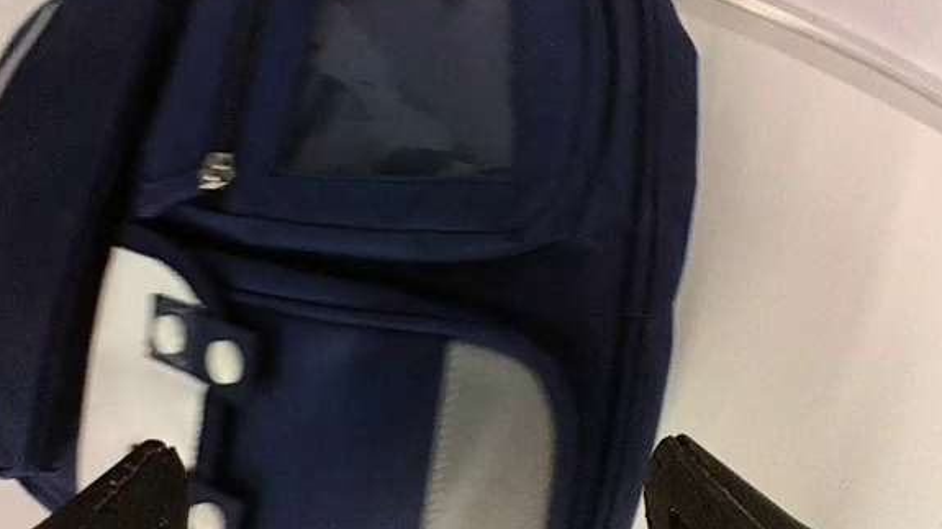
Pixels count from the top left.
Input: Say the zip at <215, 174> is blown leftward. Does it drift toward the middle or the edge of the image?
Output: the edge
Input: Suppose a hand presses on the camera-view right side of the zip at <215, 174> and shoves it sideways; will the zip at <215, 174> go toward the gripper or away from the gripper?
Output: away from the gripper
